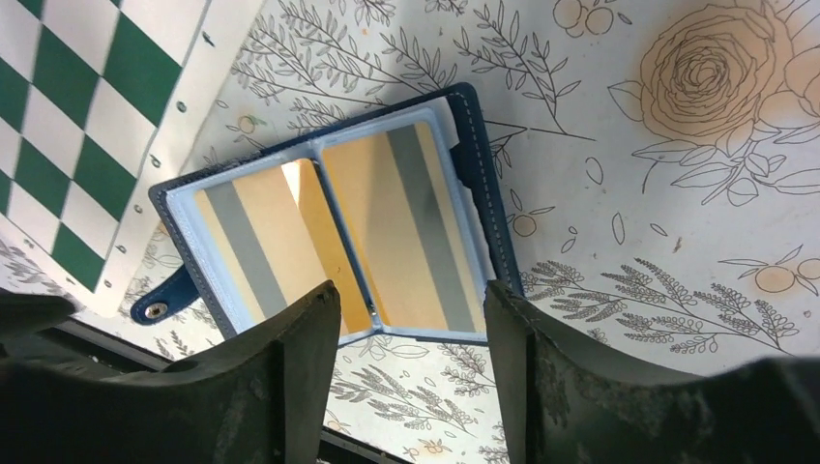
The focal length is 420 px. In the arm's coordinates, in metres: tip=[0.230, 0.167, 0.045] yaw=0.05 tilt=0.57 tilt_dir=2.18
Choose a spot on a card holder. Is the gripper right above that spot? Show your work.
Card holder: at (411, 135)
Going straight down, the gripper lands at: (431, 259)
Gap right in the picture ~ -0.006 m
Gap up in the picture ~ 0.050 m
Picture right, in the arm's axes = (cos(yaw), sin(yaw)) = (cos(0.05), sin(0.05)) = (0.999, 0.050)
Picture up, in the arm's axes = (-sin(yaw), cos(yaw)) = (-0.050, 0.999)
Move = gap right * picture right + gap up * picture up = -0.006 * (0.999, 0.050) + 0.050 * (-0.050, 0.999) = (-0.008, 0.050) m
New position = tip + move = (0.230, 0.167) + (-0.008, 0.050) = (0.222, 0.217) m
Length of the move = sqrt((-0.008)**2 + 0.050**2) = 0.051 m
Lined up (within 0.02 m)? 0.051 >= 0.02, so no
